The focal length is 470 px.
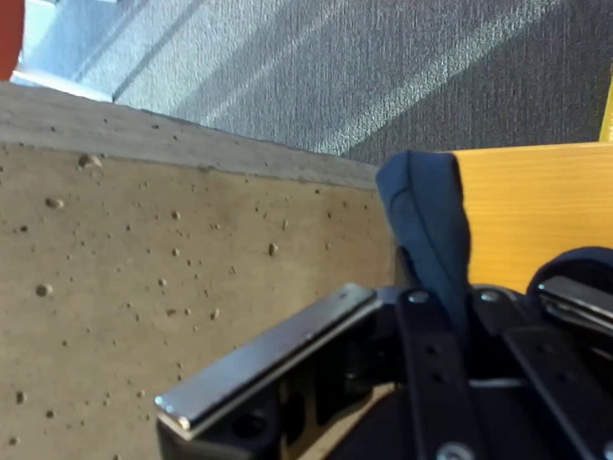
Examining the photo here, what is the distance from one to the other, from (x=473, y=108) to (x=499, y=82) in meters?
0.076

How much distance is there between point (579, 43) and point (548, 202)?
2.649 feet

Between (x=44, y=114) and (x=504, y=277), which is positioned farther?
(x=504, y=277)

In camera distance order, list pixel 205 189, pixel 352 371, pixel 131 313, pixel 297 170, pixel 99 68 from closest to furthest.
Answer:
pixel 352 371, pixel 131 313, pixel 205 189, pixel 297 170, pixel 99 68

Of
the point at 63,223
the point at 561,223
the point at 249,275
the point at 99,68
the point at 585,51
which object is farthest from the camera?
the point at 99,68

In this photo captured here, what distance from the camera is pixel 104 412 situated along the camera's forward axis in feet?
0.568

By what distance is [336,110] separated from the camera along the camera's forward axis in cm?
126.2

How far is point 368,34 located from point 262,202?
1.103 meters

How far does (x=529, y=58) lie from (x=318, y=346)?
1064 mm

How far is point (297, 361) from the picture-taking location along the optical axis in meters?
0.102

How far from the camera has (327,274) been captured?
28.9 centimetres

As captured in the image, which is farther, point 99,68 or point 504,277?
point 99,68

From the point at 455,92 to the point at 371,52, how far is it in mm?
261

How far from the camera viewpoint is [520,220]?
0.320 metres

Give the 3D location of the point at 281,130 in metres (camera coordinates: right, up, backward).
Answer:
(-0.070, 0.290, -1.381)

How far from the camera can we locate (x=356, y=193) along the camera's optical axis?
308 millimetres

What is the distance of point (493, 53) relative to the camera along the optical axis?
3.334 feet

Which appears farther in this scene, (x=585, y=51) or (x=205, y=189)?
(x=585, y=51)

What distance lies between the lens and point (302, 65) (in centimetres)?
133.2

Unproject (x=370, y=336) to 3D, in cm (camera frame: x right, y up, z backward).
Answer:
(1.7, -2.8, -12.4)

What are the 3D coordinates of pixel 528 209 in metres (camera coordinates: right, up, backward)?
(0.156, 0.015, -0.317)

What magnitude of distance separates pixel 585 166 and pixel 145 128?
0.269 metres

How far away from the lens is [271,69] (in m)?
1.402
